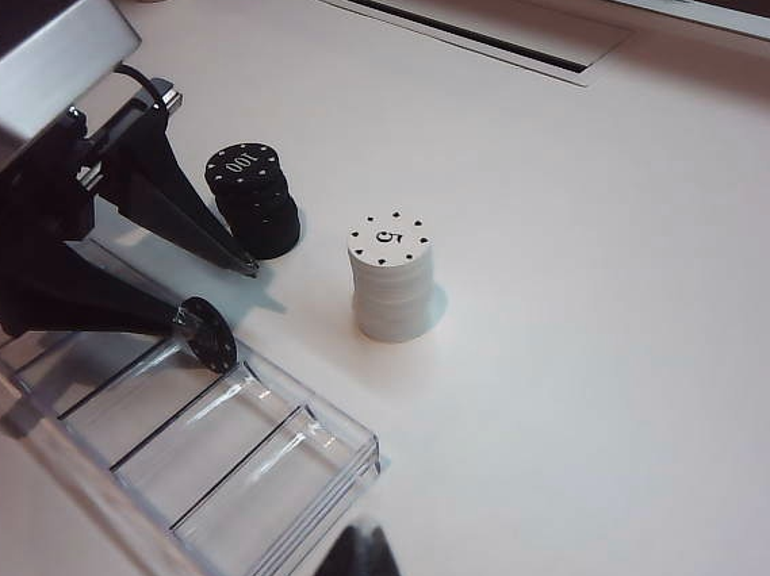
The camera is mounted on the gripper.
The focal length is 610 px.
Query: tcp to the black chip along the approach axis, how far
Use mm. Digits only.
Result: 165
